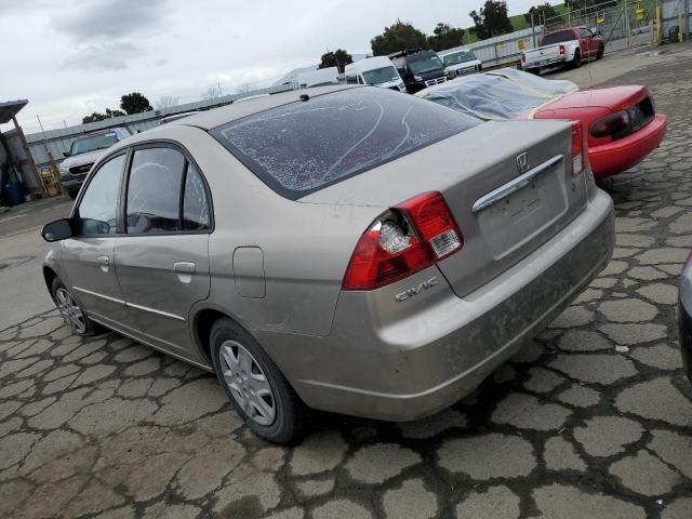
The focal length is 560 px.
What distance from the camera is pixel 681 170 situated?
5645 millimetres

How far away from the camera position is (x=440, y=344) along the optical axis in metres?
1.92

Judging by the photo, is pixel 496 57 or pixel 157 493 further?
pixel 496 57

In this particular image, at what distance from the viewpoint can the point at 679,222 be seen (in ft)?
14.2

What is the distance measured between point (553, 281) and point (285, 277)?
3.62 ft

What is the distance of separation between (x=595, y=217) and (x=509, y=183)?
63cm

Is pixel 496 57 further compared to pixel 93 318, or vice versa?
pixel 496 57

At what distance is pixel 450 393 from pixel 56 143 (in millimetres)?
27657

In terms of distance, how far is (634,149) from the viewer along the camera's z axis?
4.47 m

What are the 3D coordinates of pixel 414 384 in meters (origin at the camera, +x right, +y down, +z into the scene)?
(0.24, 0.44, 1.94)

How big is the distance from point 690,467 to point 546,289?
81cm

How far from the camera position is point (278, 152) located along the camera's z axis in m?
2.54

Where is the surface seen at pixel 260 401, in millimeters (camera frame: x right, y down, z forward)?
(-404, 669, 2615)

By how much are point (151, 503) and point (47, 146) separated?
85.6 feet

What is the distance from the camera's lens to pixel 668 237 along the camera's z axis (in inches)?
162

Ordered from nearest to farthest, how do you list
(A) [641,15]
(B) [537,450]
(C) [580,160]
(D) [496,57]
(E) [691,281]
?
1. (E) [691,281]
2. (B) [537,450]
3. (C) [580,160]
4. (A) [641,15]
5. (D) [496,57]

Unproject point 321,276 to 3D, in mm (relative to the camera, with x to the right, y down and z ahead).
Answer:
(-88, 61, 2014)

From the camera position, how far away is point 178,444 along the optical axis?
9.50ft

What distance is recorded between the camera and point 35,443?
323 centimetres

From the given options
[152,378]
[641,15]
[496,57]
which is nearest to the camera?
[152,378]

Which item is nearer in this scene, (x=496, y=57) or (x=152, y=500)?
(x=152, y=500)

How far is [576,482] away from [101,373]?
128 inches

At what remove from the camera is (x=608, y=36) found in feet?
104
